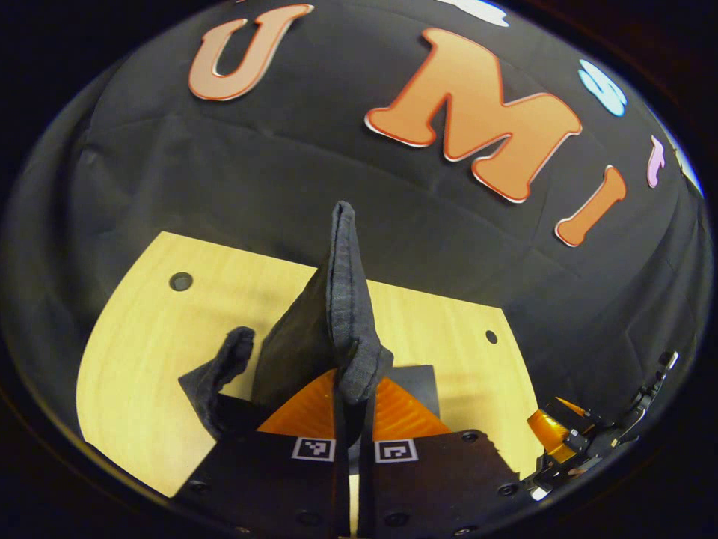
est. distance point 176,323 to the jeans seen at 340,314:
46 cm
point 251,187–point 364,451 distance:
52 cm
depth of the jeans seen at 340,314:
13 cm
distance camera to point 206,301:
45 cm
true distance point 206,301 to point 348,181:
42 cm
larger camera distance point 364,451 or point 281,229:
point 281,229
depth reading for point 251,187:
45 cm
